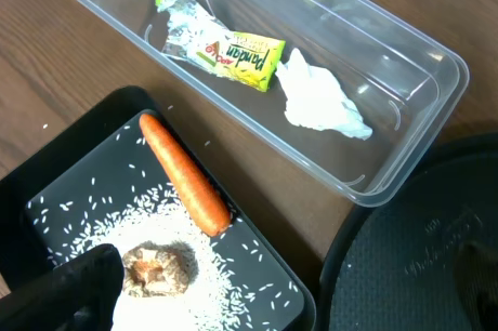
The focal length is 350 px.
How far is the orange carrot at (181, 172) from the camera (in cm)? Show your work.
True span ~ 2.5 cm
Opposite edges: (171, 180), (195, 164)
Span in the image = sqrt((195 - 171)**2 + (180 - 164)**2) = 29 px
Depth = focal length * true span / span in the image = 350 * 2.5 / 29 = 30.2 cm
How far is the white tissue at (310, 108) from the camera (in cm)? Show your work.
True span ~ 5.6 cm
Opposite edges: (291, 123), (340, 87)
Span in the image = sqrt((340 - 291)**2 + (123 - 87)**2) = 61 px
Depth = focal length * true span / span in the image = 350 * 5.6 / 61 = 32.1 cm
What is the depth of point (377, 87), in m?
0.348
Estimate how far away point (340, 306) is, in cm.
29.4
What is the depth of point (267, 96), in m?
0.351
